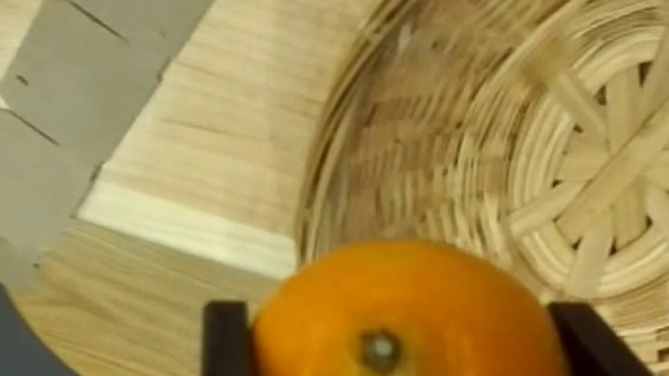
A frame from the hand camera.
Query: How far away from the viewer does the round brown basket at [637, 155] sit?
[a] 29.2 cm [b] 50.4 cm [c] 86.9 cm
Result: [a] 29.2 cm
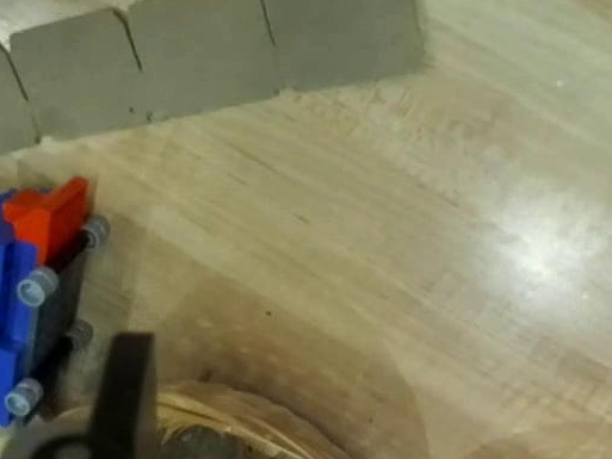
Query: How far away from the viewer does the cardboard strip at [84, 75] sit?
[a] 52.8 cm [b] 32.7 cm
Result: [b] 32.7 cm
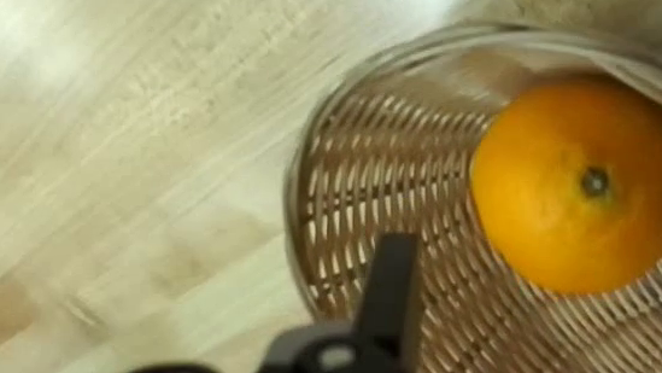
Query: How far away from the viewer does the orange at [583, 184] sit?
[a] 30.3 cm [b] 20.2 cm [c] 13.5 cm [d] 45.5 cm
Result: [b] 20.2 cm
